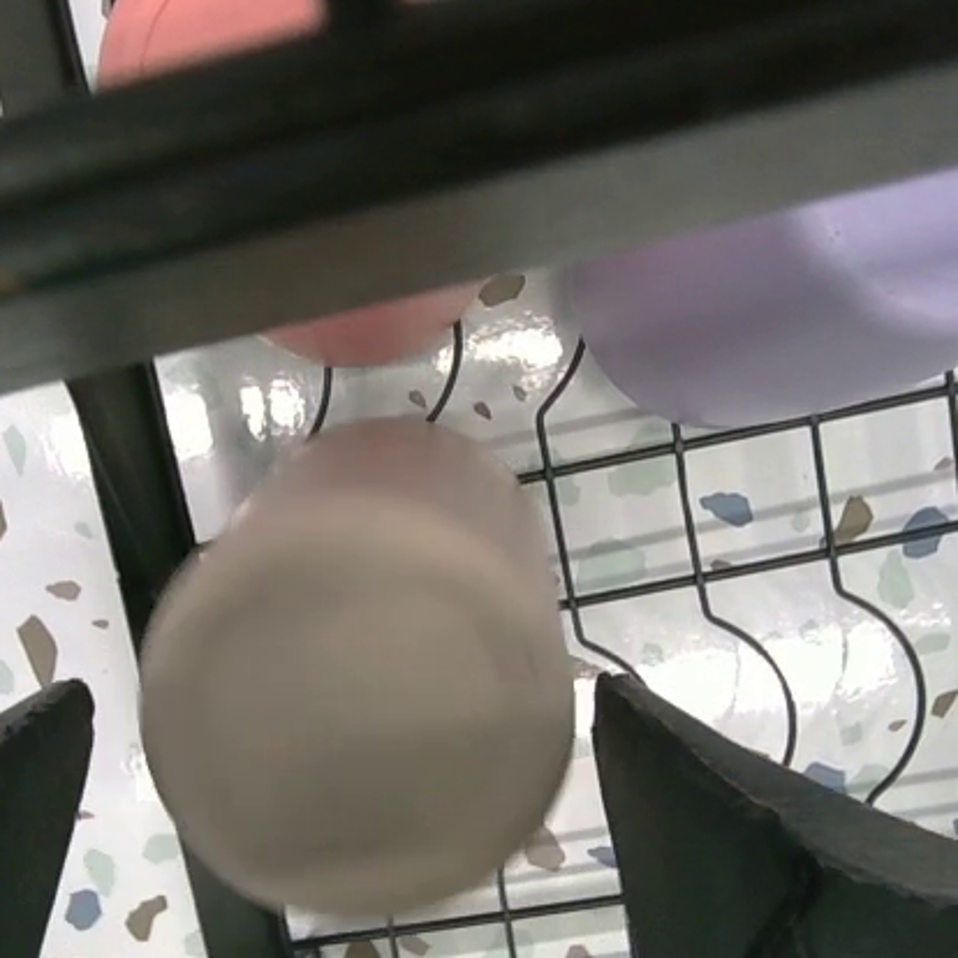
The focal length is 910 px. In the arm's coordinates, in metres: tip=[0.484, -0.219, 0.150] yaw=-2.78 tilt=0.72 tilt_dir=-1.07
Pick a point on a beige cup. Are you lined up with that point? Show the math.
Beige cup: at (362, 697)
Spot straight below the gripper: (344, 690)
Error right in the picture ≈ 0.007 m
Error up in the picture ≈ 0.008 m
Picture right, in the arm's axes = (cos(yaw), sin(yaw)) = (cos(-2.78), sin(-2.78)) = (-0.935, -0.354)
Picture up, in the arm's axes = (-sin(yaw), cos(yaw)) = (0.354, -0.935)
Move = error right * picture right + error up * picture up = 0.007 * (-0.935, -0.354) + 0.008 * (0.354, -0.935) = (-0.004, -0.010) m
Goal = tip + move = (0.484, -0.219) + (-0.004, -0.010) = (0.480, -0.229) m
Length of the move = sqrt((-0.004)^2 + (-0.010)^2) = 0.011 m
Lined up (within 0.02 m)? 0.011 < 0.02, so yes
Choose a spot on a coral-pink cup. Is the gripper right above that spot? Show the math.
Coral-pink cup: at (172, 24)
Spot straight below the gripper: (344, 690)
Error right in the picture ≈ -0.024 m
Error up in the picture ≈ 0.102 m
Picture right, in the arm's axes = (cos(yaw), sin(yaw)) = (cos(-2.78), sin(-2.78)) = (-0.935, -0.354)
Picture up, in the arm's axes = (-sin(yaw), cos(yaw)) = (0.354, -0.935)
Move = error right * picture right + error up * picture up = -0.024 * (-0.935, -0.354) + 0.102 * (0.354, -0.935) = (0.059, -0.087) m
Goal = tip + move = (0.484, -0.219) + (0.059, -0.087) = (0.543, -0.306) m
Length of the move = sqrt(0.059^2 + (-0.087)^2) = 0.105 m
Lined up (within 0.02 m)? 0.105 >= 0.02, so no
